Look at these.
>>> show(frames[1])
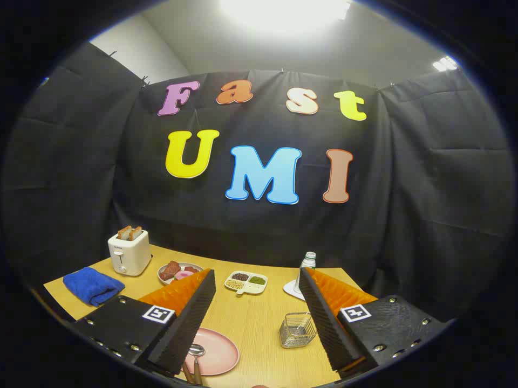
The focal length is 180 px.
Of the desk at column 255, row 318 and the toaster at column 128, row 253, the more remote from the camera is the toaster.
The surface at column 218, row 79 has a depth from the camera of 89.3 cm.
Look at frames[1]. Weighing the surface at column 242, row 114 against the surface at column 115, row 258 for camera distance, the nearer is the surface at column 115, row 258.
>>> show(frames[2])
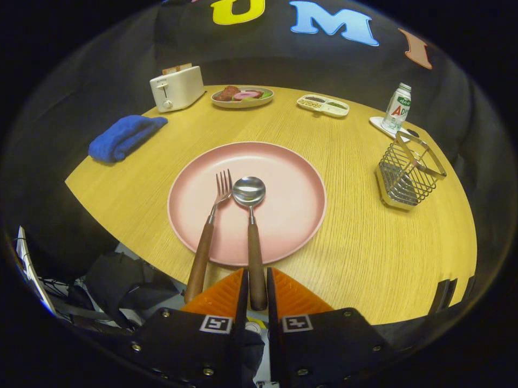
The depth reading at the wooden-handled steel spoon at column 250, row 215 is 20.2 cm.
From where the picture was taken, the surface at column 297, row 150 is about 31.7 cm away.
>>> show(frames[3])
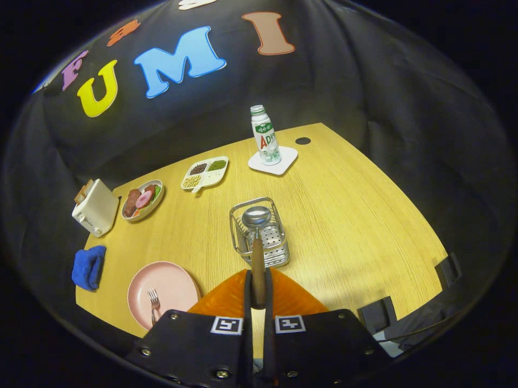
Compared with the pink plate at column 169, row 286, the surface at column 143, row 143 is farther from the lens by 40.0 cm.
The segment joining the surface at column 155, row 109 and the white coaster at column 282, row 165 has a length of 60.7 cm.
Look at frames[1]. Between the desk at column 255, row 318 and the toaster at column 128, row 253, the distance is 49.9 cm.
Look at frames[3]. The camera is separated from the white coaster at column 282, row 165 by 49.0 cm.
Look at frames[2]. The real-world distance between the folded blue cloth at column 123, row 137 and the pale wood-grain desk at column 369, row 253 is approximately 52.1 cm.
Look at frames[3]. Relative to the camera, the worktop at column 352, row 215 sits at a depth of 29.5 cm.
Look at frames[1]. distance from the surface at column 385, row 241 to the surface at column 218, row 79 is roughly 148.7 cm
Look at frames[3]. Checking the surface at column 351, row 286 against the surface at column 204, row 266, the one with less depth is the surface at column 351, row 286.
